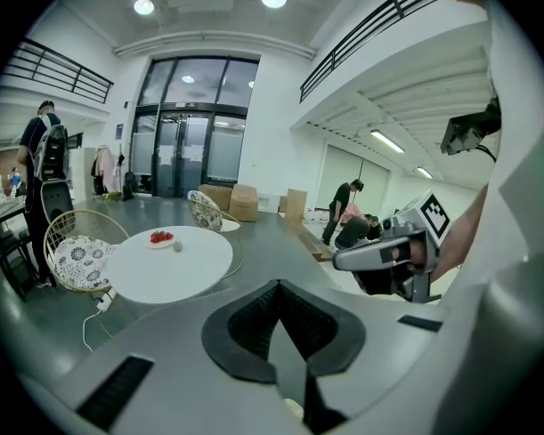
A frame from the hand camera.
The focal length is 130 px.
Looking through the camera, the plate located at [158, 245] is about 1.5 feet away.
The image puts the surface at [192, 150] at a depth of 10.6 feet.
Between the surface at [165, 181] and the surface at [269, 233], the one more in the foreground is the surface at [269, 233].
